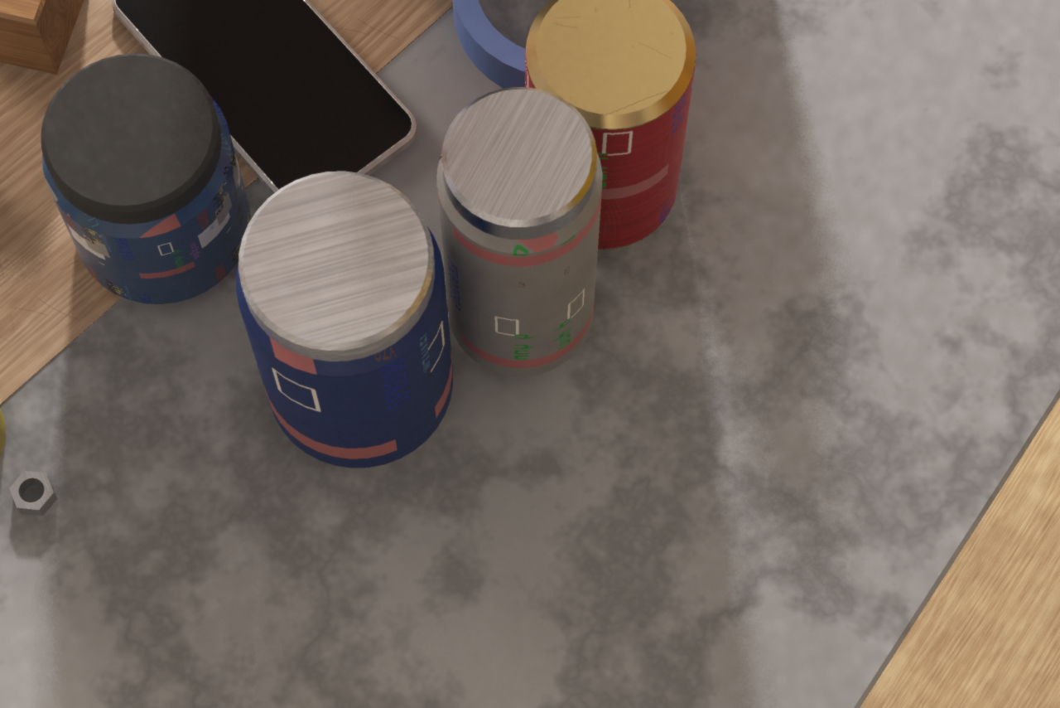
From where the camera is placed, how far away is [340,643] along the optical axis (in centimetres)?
91.1

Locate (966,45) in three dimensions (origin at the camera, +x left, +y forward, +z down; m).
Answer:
(-0.195, 1.010, -0.138)

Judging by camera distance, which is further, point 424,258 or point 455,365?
point 455,365

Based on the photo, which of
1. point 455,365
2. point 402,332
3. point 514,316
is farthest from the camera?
point 455,365

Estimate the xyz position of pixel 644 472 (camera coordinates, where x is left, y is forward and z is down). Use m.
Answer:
(-0.048, 0.937, 0.049)

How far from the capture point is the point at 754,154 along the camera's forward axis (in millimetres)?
990

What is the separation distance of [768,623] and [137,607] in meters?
0.256

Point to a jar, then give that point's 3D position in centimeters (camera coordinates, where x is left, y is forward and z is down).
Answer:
(520, 229), at (0.3, 81.3, -4.5)

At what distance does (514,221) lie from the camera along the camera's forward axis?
0.811 m

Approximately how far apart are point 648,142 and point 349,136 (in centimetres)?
16.2

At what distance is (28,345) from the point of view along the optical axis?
37.68 inches

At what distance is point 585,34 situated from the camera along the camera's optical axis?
2.865 ft

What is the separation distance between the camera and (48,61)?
3.253 feet

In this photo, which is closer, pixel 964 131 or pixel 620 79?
pixel 620 79

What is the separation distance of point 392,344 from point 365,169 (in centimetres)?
17.0

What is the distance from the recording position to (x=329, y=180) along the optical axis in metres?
0.838

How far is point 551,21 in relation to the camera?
0.875 meters

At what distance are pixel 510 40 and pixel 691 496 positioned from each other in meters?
0.226
